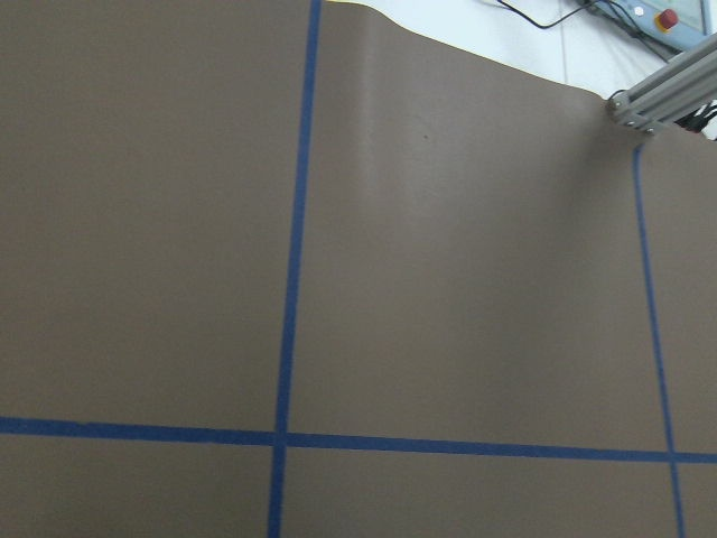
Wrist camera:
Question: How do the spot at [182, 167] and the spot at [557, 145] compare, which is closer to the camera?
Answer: The spot at [182, 167].

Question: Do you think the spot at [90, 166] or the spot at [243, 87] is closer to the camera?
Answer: The spot at [90, 166].

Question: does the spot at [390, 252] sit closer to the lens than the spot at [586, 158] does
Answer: Yep.

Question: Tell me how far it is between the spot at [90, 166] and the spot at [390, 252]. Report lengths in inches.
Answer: 9.7 in.

